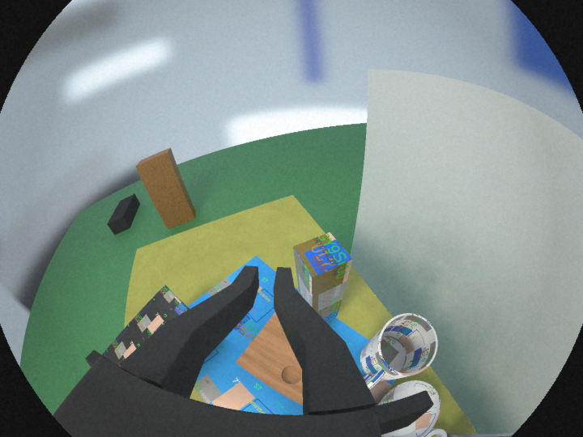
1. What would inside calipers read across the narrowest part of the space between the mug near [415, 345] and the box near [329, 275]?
7.5 cm
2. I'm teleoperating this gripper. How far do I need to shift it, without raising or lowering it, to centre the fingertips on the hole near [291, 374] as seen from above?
4.0 cm
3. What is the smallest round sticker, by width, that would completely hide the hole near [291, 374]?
3.2 cm
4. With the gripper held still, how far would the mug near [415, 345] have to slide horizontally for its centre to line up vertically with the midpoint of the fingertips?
14.9 cm
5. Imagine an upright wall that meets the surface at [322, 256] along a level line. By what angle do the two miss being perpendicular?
0 deg
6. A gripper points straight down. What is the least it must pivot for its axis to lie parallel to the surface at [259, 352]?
90 deg
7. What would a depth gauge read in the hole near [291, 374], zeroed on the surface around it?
0.7 cm
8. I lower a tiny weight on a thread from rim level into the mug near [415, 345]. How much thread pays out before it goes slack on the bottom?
10.1 cm
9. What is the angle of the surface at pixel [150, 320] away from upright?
90 deg
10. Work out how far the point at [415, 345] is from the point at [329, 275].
19.8 cm
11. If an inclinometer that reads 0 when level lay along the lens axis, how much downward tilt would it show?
40 deg
